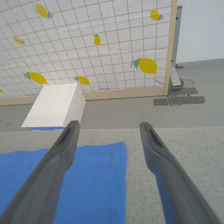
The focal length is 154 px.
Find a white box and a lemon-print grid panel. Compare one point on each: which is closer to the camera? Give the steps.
White box: pixel (55, 105), depth: about 75.5 cm
Lemon-print grid panel: pixel (60, 46), depth: about 67.2 cm
Comparison: 67.2 < 75.5
Closer: lemon-print grid panel
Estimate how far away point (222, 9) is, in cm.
63.2
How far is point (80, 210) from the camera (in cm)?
23.4
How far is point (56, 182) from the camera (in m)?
0.07
